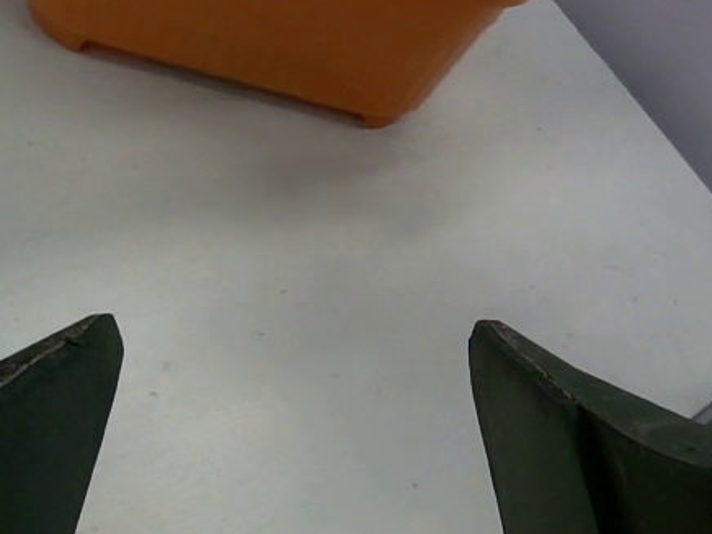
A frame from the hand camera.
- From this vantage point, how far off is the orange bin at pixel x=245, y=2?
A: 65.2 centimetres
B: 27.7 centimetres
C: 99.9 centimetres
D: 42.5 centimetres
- D: 42.5 centimetres
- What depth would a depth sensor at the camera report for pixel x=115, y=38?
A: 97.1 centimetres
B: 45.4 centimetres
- B: 45.4 centimetres
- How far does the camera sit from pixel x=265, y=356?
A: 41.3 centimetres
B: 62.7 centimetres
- A: 41.3 centimetres
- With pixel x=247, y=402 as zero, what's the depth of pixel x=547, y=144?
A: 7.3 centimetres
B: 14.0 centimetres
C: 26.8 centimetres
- C: 26.8 centimetres
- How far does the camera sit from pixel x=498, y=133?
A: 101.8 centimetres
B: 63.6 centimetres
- B: 63.6 centimetres
